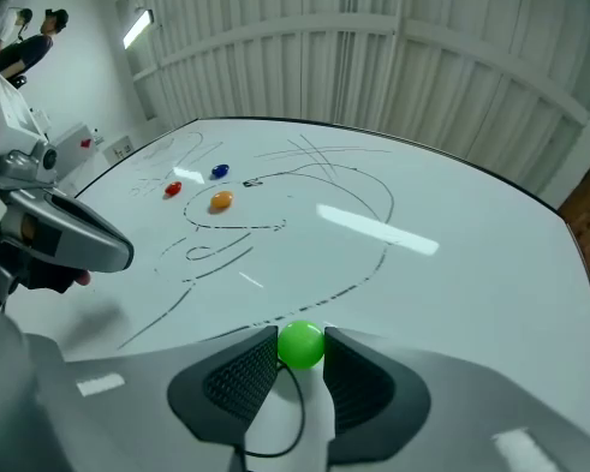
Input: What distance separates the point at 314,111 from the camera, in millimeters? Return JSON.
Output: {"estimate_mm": 1481}
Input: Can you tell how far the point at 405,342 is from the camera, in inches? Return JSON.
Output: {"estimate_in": 4.2}
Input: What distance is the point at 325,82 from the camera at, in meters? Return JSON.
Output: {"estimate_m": 1.243}
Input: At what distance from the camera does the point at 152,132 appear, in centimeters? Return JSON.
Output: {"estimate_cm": 286.6}
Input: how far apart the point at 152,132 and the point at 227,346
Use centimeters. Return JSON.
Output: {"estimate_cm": 452.2}
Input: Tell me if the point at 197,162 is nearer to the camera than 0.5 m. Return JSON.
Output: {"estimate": true}
